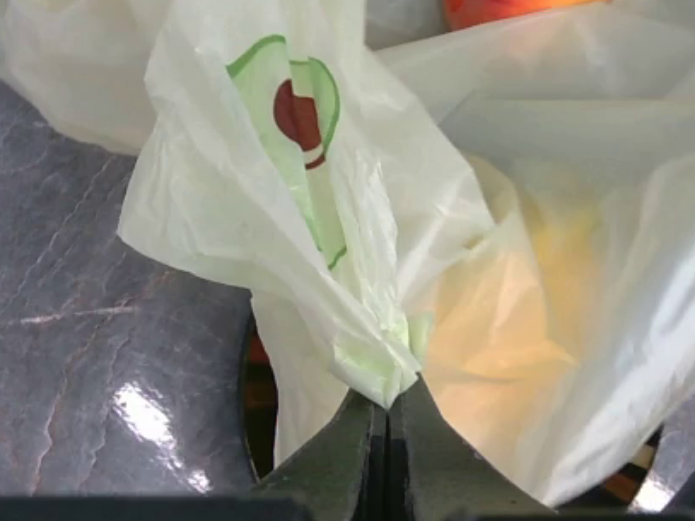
Which is nearest the camera out of point column 350, row 344 and point column 55, row 151? Answer: point column 350, row 344
Find the depth of point column 378, row 371. Answer: 4.8in
Does point column 596, row 48 lie beyond 15in of the camera? Answer yes or no. Answer: no
